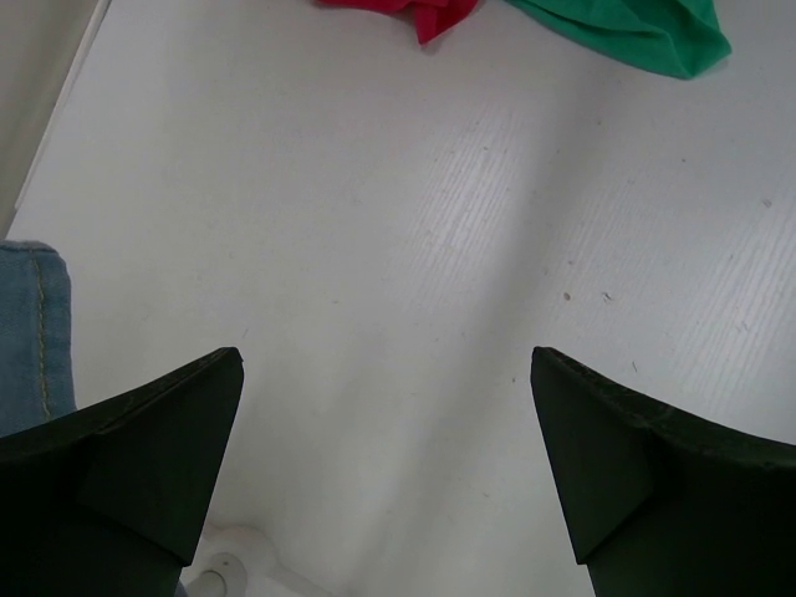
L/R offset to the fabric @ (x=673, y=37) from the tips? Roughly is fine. Close to 199 mm to the right.
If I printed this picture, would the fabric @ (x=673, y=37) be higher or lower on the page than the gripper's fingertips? The fabric @ (x=673, y=37) is higher in the picture.
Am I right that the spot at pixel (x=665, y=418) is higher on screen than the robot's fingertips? No.
